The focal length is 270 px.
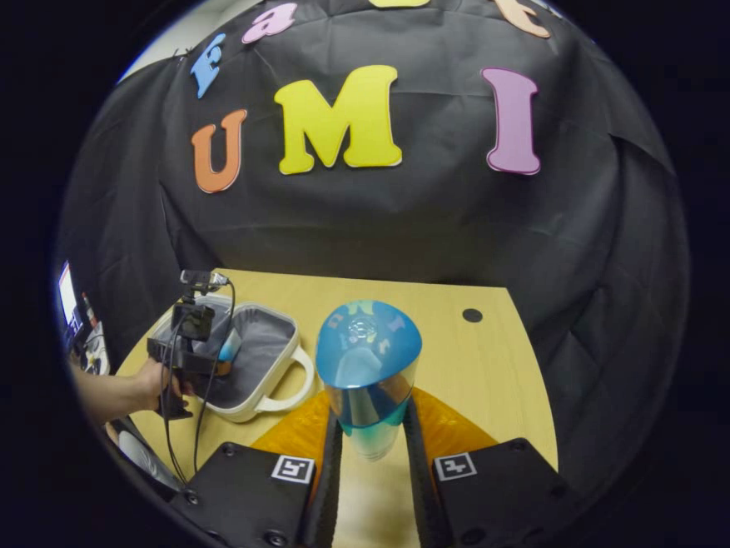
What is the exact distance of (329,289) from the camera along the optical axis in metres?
0.800

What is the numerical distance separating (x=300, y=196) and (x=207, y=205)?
1.160ft

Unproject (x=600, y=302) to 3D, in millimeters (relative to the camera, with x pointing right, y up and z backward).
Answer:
(809, -86, -676)

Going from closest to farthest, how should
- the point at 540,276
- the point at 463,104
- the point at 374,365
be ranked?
the point at 374,365
the point at 463,104
the point at 540,276

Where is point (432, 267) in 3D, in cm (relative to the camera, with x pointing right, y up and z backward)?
(19.5, 2.4, -77.4)

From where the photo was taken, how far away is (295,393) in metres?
0.459

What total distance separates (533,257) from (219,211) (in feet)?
3.230

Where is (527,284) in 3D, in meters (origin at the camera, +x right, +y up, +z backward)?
(0.494, -0.025, -0.730)

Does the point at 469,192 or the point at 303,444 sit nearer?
the point at 303,444

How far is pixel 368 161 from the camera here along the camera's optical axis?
644 millimetres

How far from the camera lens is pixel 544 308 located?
0.760 m

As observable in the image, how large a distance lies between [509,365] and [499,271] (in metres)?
0.347

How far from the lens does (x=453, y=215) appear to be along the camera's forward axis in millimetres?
672

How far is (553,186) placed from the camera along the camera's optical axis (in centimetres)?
56.2

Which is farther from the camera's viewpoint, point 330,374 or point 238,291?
point 238,291

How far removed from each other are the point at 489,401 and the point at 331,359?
0.462 meters

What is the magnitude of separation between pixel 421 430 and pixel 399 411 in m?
0.013

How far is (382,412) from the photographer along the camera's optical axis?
88 millimetres

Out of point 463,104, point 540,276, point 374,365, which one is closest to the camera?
point 374,365

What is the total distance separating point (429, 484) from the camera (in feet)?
0.183

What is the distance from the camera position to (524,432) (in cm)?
32.8

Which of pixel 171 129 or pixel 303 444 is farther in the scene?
pixel 171 129
